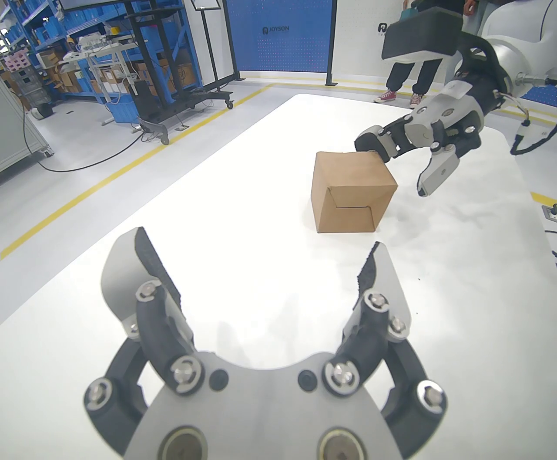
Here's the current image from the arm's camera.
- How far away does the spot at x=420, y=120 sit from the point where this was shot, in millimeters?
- Around 232 millimeters.
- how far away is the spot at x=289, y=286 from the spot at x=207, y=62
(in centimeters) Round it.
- Around 361 centimeters.
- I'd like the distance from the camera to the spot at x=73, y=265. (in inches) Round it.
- Around 11 inches.
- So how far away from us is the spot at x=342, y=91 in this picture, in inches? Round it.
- Around 101 inches.
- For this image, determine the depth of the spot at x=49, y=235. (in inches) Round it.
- Around 46 inches.
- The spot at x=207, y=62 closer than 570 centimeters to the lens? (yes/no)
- Yes.
